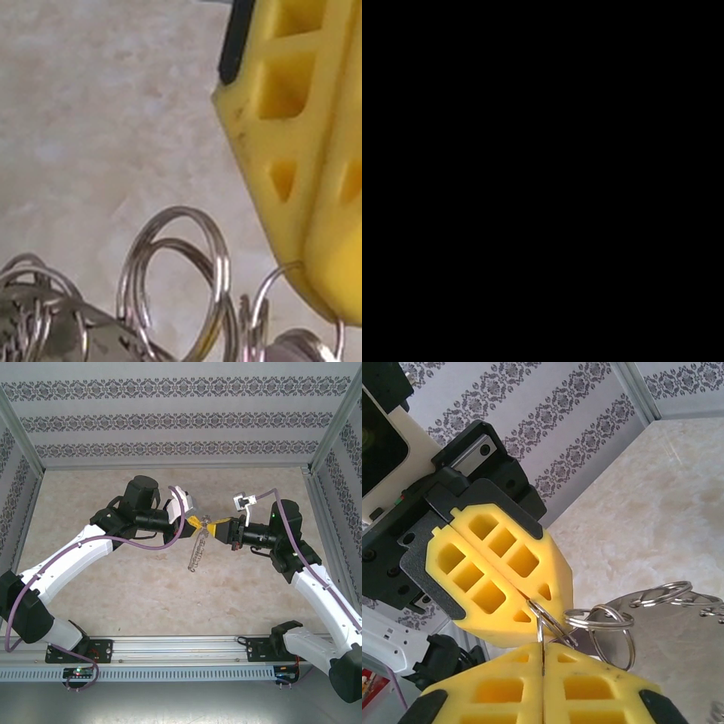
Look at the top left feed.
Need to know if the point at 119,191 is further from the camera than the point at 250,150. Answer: Yes
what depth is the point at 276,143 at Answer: Roughly 10 centimetres
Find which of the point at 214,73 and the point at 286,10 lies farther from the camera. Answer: The point at 214,73
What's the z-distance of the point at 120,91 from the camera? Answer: Roughly 55 centimetres
